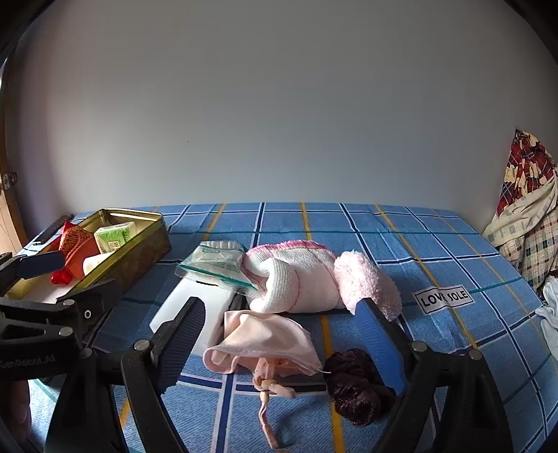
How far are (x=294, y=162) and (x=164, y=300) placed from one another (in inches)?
12.79

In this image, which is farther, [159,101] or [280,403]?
[159,101]

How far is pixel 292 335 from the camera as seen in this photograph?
0.462ft

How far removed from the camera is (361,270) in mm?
176

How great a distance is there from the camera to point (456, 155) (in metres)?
0.376

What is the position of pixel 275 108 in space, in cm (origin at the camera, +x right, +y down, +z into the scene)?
(-0.6, -21.7, 36.2)

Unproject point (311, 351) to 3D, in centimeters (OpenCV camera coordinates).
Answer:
(2.2, 8.3, 12.8)

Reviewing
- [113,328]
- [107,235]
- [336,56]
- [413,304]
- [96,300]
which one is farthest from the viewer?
[336,56]

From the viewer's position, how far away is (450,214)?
0.411m

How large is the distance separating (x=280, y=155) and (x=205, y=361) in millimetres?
362

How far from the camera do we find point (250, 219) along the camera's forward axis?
1.231ft

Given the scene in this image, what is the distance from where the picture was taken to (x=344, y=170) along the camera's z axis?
413mm

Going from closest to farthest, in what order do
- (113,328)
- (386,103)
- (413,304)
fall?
(113,328) → (413,304) → (386,103)

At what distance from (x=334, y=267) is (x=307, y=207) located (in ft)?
0.711

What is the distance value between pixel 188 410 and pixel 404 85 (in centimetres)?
56.5

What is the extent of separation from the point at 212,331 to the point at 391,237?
0.965 ft

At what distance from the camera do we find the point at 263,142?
15.45 inches

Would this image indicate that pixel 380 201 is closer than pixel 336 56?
No

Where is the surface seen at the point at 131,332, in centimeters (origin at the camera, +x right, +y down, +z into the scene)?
(-14.5, 10.1, 16.1)

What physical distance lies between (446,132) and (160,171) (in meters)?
0.639

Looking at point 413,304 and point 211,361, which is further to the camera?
point 413,304

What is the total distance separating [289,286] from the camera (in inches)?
6.72

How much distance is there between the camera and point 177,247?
0.981ft
